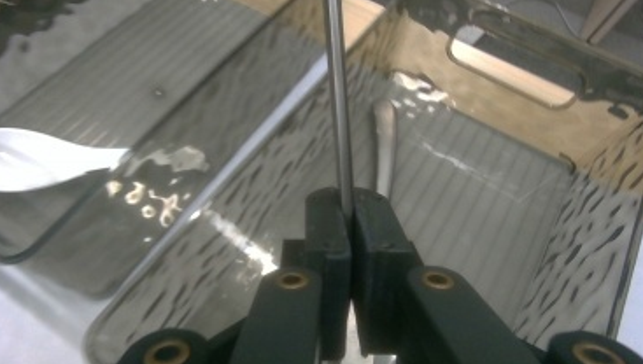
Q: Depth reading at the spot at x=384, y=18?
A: 22.7 centimetres
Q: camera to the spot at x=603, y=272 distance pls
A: 16.5 centimetres
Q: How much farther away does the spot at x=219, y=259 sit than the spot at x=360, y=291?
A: 11.0 centimetres
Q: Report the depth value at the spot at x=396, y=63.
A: 29.3 centimetres
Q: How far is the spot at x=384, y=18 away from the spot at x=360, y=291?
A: 19.1 centimetres
